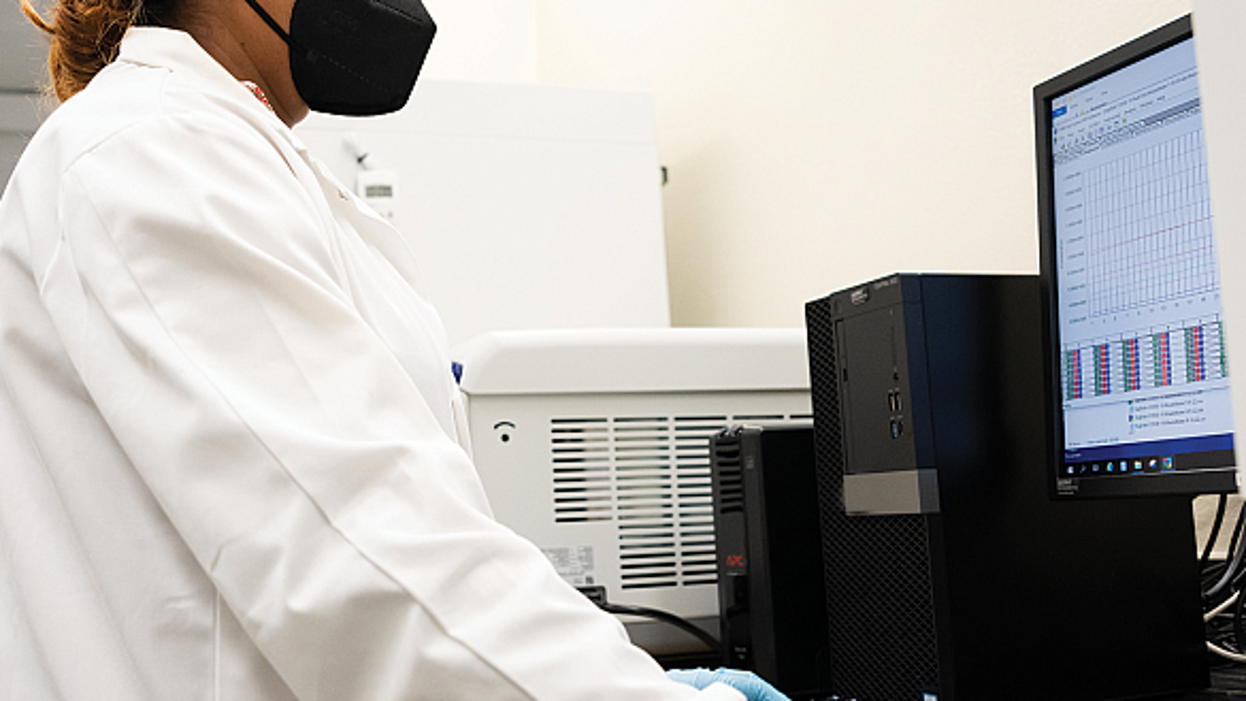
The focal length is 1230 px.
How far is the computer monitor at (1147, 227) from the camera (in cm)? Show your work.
Edges: (1126, 43), (1147, 495)
True span ≈ 31.7 cm
Apparent span = √((1147 - 1126)² + (495 - 43)²) = 452 px
Depth = focal length × true span / apparent span = 1230 × 31.7 / 452 = 86.3 cm
